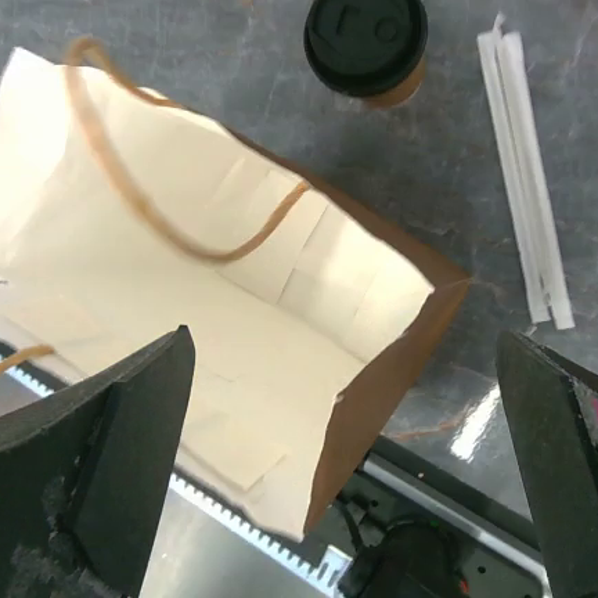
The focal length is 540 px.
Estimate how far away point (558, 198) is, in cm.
43.3
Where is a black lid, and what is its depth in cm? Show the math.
Position in the image: (367, 20)
Edges: (305, 33), (427, 33)
Size in the image = 427 − 305 = 122 px
True size ≈ 8.4 cm
Distance = focal length × true size / size in the image = 540 × 8.4 / 122 = 37.2 cm
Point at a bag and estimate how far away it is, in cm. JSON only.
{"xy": [317, 310], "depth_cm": 48.4}
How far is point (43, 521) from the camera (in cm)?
7.6
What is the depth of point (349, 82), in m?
0.376
